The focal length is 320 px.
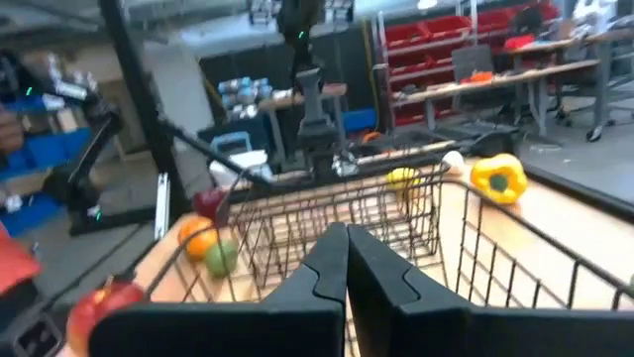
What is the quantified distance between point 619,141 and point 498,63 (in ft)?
4.756

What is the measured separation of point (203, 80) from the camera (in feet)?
12.915

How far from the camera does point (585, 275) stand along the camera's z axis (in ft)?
1.102

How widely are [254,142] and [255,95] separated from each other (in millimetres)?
530

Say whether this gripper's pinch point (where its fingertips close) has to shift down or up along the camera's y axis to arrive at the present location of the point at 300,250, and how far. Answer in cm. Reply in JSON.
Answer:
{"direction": "down", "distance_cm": 9.0}

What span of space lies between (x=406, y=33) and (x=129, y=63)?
3.842 m

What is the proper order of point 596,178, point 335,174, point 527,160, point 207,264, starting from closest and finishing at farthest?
point 207,264
point 335,174
point 596,178
point 527,160

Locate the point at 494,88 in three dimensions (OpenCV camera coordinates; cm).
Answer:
(193.4, -100.9, 352.9)

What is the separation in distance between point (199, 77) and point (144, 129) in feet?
12.112

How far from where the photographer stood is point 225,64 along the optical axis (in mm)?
3849

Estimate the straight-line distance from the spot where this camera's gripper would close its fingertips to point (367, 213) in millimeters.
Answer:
479

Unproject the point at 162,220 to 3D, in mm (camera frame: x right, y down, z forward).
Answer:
(-337, 87, 691)

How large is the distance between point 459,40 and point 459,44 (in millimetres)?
45

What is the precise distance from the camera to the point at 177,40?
12.869 ft

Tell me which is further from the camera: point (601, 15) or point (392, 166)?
point (601, 15)

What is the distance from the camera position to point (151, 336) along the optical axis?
0.036 meters

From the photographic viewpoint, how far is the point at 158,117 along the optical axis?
27.87 inches

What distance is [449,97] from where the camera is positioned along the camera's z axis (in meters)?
3.575

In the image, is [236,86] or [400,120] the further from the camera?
[400,120]

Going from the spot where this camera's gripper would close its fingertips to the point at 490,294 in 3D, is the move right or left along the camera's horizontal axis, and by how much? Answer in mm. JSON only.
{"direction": "right", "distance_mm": 170}

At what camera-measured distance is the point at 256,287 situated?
1.411 ft

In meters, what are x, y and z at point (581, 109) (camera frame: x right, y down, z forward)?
(2.999, -0.808, 3.642)

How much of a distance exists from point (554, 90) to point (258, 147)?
10.713 feet

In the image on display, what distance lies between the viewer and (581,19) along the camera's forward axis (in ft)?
10.505

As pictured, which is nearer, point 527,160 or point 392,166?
point 392,166

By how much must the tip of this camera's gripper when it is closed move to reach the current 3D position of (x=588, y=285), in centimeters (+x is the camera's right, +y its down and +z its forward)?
(26.1, 8.7, 21.3)

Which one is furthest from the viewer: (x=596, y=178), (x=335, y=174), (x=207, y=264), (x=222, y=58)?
(x=222, y=58)
